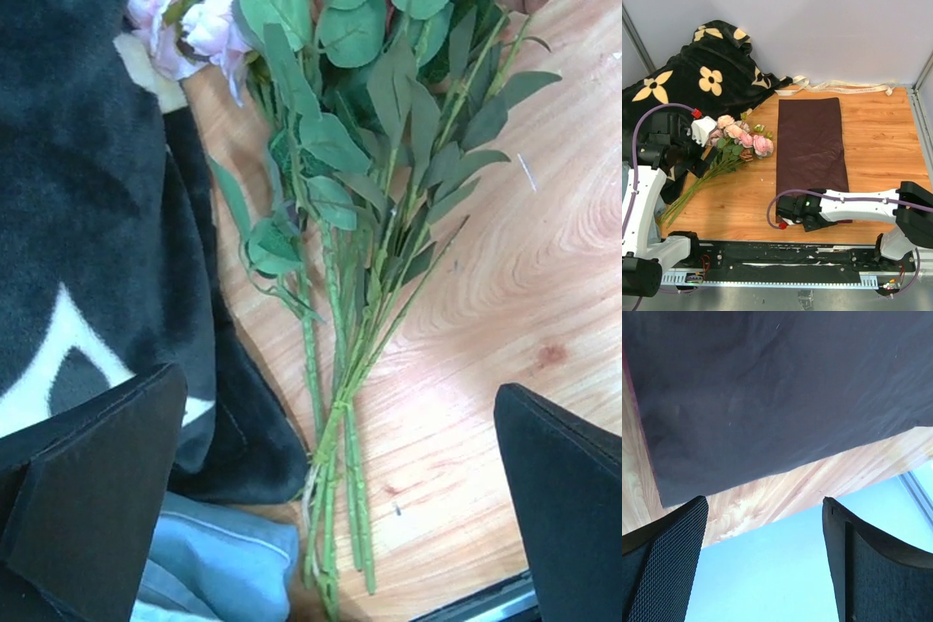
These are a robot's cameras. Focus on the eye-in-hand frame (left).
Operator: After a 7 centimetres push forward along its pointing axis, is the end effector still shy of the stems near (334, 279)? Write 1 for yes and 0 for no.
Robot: 1
